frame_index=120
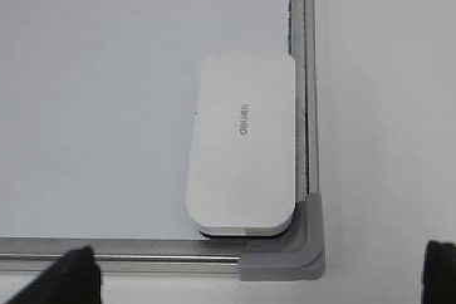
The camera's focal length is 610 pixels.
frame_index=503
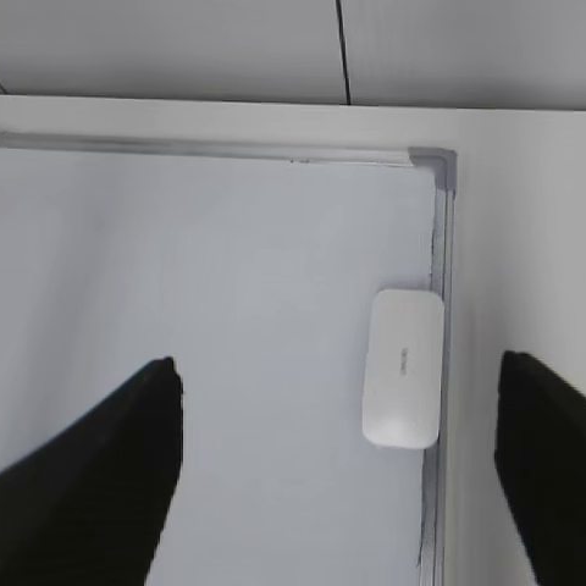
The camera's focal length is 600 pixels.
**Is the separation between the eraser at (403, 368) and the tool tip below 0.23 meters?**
no

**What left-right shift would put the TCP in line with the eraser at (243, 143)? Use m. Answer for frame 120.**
0.005 meters to the left

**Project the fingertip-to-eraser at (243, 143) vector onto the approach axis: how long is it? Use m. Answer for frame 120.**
approx. 0.225 meters

